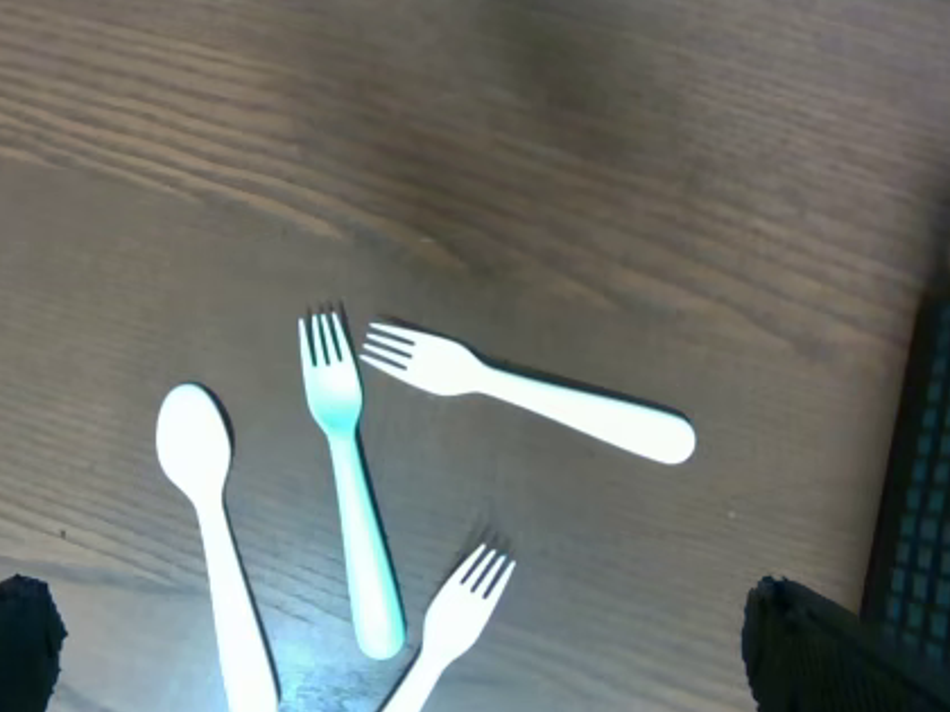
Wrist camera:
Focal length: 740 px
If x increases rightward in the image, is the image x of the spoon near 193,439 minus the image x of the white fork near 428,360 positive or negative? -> negative
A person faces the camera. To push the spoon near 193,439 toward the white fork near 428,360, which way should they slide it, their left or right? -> left
